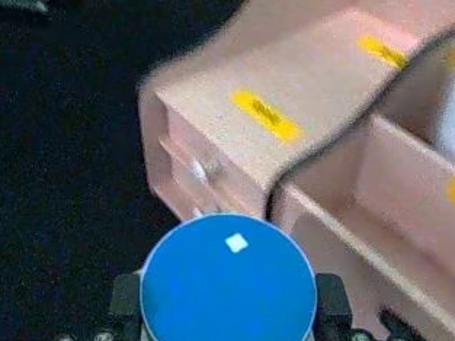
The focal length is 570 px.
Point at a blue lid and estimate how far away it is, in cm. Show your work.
Location: (228, 296)
Endpoints: (141, 297), (316, 297)
Span in pixels = 316 - 141 = 175 px
Physical span ≈ 4.5 cm
Depth = focal length * physical span / span in pixels = 570 * 4.5 / 175 = 14.7 cm
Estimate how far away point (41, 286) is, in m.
0.335
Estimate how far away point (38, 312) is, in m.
0.321
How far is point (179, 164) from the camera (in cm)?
37.0
